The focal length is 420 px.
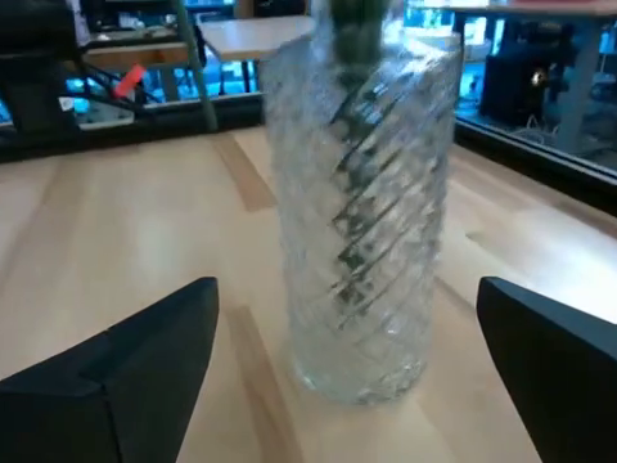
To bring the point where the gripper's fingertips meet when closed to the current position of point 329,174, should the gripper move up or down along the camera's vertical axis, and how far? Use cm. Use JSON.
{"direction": "up", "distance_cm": 3.3}

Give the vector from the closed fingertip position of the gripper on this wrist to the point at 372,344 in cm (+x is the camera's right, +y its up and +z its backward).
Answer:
(0.8, -2.0, -3.0)

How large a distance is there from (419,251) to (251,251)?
14.7 centimetres

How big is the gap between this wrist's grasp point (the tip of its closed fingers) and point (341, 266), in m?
0.018

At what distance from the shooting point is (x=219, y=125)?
0.475 metres

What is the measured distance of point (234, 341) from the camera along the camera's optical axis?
0.635 feet

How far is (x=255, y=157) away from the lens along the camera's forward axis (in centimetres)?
40.7

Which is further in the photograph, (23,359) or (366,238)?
(23,359)

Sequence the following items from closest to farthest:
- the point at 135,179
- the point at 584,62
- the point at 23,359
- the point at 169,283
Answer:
1. the point at 23,359
2. the point at 169,283
3. the point at 135,179
4. the point at 584,62

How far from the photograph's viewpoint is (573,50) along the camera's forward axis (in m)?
2.661

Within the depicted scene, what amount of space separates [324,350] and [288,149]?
0.070m

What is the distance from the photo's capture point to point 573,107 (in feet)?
7.707

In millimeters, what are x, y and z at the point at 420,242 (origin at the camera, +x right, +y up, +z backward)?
(35, -3, -127)

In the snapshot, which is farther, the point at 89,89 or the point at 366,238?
the point at 89,89

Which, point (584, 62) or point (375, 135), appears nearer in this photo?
point (375, 135)

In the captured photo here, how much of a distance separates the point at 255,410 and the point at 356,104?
0.120 meters

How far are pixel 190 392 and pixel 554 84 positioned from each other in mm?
3472

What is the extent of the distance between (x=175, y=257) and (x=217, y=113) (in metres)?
0.270

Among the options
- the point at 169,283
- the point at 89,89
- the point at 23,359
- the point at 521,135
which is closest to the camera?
the point at 23,359

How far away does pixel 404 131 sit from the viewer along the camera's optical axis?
0.109 meters

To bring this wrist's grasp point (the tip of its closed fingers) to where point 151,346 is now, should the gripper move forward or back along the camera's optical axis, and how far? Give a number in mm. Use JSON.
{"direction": "back", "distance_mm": 39}

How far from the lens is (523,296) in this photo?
90 millimetres

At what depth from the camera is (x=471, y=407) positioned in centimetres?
15.7

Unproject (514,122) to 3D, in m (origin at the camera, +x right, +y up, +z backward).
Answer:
(1.551, 0.816, -3.064)

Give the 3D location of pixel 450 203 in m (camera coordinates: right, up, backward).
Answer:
(0.104, 0.020, -0.303)

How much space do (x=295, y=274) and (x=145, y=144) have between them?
1.245ft

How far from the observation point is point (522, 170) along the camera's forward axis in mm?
347
